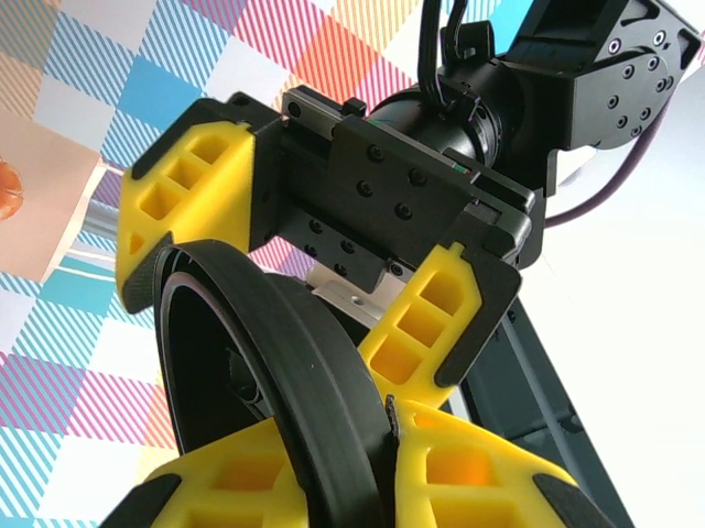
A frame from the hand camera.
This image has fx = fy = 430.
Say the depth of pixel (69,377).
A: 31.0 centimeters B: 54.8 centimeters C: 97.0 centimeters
B
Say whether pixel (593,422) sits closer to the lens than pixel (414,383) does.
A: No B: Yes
A
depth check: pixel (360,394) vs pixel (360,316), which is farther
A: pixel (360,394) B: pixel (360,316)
B
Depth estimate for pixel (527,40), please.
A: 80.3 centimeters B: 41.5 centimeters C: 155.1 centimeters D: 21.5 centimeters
D
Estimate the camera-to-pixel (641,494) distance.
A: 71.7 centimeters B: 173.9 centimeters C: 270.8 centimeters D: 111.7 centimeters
B
